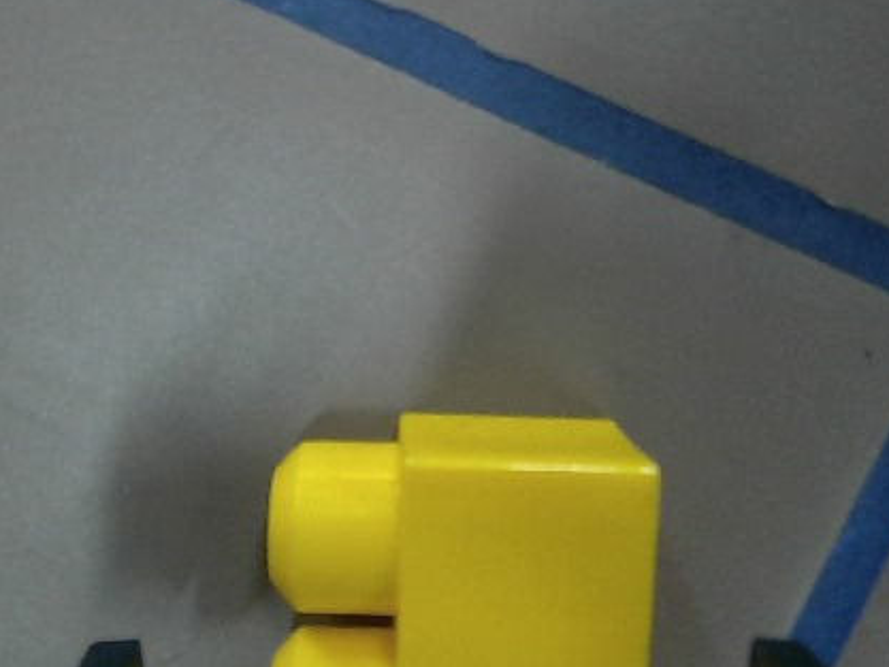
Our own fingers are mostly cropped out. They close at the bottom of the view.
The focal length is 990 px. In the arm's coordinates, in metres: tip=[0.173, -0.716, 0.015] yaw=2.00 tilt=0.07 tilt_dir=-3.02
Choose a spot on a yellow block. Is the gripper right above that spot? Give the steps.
Yellow block: pixel (491, 531)
Where the gripper would land: (453, 654)
Error right in the picture: about 0.005 m
Error up in the picture: about 0.024 m
Picture right, in the arm's axes = (cos(yaw), sin(yaw)) = (cos(2.00), sin(2.00)) = (-0.416, 0.909)
Picture up, in the arm's axes = (-sin(yaw), cos(yaw)) = (-0.909, -0.416)
Move = error right * picture right + error up * picture up = 0.005 * (-0.416, 0.909) + 0.024 * (-0.909, -0.416) = (-0.024, -0.005) m
Goal = tip + move = (0.173, -0.716) + (-0.024, -0.005) = (0.149, -0.721) m
Length of the move = sqrt((-0.024)^2 + (-0.005)^2) = 0.025 m
Lined up (within 0.02 m)? 0.025 >= 0.02, so no
